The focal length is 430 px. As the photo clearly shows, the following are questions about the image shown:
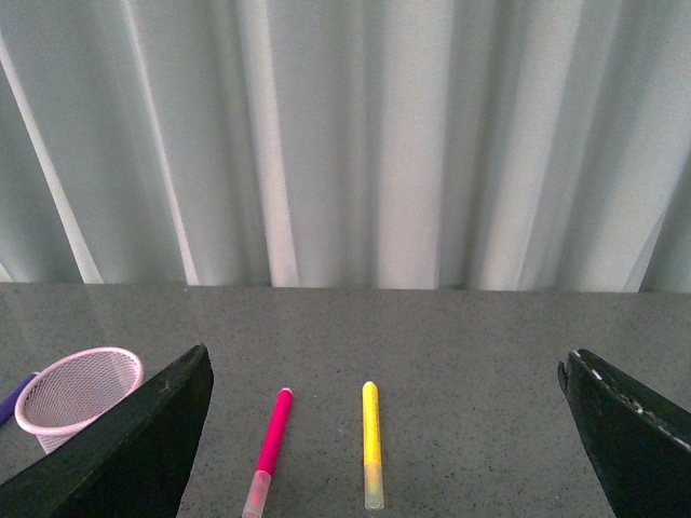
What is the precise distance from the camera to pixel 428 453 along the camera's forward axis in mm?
396

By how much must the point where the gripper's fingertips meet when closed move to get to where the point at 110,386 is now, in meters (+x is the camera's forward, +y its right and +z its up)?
(0.277, -0.216, -0.086)

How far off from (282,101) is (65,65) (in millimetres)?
269

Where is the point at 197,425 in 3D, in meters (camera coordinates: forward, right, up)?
(0.092, -0.032, -0.035)

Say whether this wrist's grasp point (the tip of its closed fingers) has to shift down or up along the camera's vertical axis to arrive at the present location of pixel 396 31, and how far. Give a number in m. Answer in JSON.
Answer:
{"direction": "up", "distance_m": 0.285}

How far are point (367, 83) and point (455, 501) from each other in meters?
0.467

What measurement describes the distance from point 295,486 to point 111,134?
508 millimetres

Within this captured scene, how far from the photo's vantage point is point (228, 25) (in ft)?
1.675

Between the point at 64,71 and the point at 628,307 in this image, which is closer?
the point at 64,71

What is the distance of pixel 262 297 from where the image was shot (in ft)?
2.064

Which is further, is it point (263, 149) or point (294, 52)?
point (263, 149)

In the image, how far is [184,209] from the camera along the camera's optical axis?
589mm

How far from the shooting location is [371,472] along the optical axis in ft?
1.218

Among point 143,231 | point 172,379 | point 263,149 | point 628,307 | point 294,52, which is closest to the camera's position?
point 172,379

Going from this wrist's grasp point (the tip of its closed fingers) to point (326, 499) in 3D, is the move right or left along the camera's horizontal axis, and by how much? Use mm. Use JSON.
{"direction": "left", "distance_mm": 24}

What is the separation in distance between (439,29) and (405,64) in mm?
51

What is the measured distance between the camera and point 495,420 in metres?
0.428

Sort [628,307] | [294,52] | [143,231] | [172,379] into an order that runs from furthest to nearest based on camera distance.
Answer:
[143,231]
[628,307]
[294,52]
[172,379]

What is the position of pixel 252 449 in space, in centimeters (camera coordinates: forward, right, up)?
(40.4, -8.8, -17.5)

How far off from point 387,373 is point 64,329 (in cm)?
43.3

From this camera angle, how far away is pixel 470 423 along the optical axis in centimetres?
42.6

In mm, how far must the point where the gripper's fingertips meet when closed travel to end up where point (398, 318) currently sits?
487

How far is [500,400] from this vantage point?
45.0 centimetres

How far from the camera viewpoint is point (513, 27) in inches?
19.34

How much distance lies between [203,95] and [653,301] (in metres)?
0.672

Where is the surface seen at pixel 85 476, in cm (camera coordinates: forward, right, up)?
(6.1, -3.7, -3.0)

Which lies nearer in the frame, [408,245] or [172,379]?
[172,379]
